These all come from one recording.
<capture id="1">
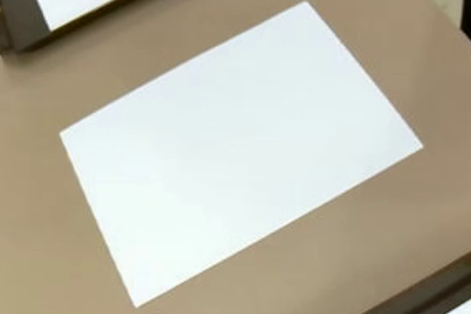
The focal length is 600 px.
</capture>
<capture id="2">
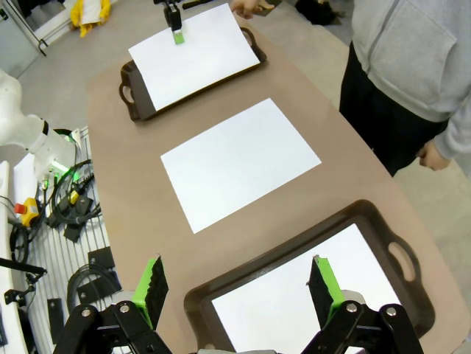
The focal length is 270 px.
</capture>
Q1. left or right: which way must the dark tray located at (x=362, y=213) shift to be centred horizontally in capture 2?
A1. left

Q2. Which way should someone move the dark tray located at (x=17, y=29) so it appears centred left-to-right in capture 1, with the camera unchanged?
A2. right

